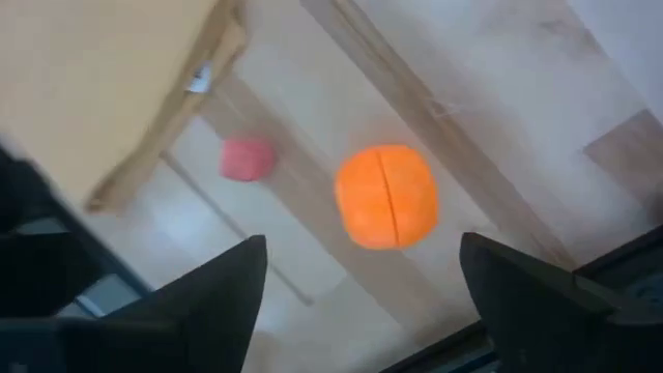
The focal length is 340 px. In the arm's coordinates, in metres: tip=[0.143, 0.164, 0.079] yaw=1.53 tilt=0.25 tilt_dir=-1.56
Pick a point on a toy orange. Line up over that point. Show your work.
Toy orange: at (385, 181)
Going straight down, the gripper lands at: (383, 192)
Gap right in the image ≈ 0.001 m
Gap up in the image ≈ 0.005 m
Image right, in the arm's axes = (cos(yaw), sin(yaw)) = (cos(1.53), sin(1.53)) = (0.041, 0.999)
Image up, in the arm's axes = (-sin(yaw), cos(yaw)) = (-0.999, 0.041)
Move = gap right * image right + gap up * image up = 0.001 * (0.041, 0.999) + 0.005 * (-0.999, 0.041) = (-0.005, 0.001) m
Goal = tip + move = (0.143, 0.164) + (-0.005, 0.001) = (0.138, 0.165) m
Distance to move = sqrt((-0.005)^2 + 0.001^2) = 0.005 m
Lined up before the move (within 0.02 m)? 0.005 < 0.02, so yes
